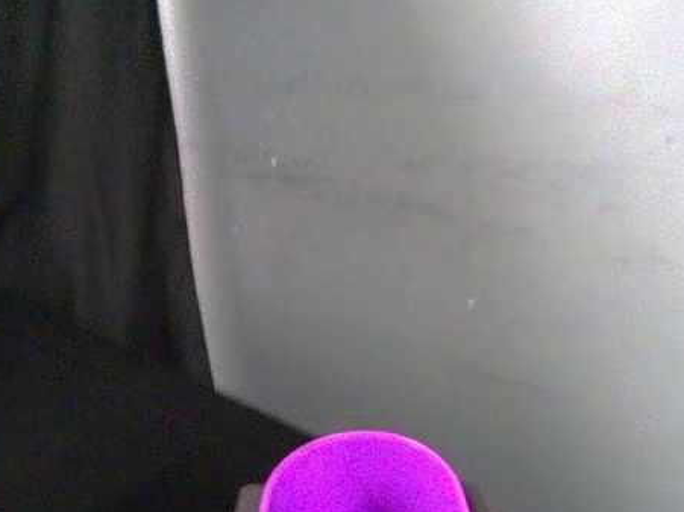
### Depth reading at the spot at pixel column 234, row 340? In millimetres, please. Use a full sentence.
From where the picture was taken, the spot at pixel column 234, row 340 is about 1028 millimetres away.

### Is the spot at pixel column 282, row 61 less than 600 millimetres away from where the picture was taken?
no

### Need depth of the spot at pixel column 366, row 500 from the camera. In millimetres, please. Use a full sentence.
The depth of the spot at pixel column 366, row 500 is 163 millimetres.

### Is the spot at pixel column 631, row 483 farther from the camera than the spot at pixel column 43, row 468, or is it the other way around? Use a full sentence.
Of the spot at pixel column 631, row 483 and the spot at pixel column 43, row 468, the one farther from the camera is the spot at pixel column 631, row 483.

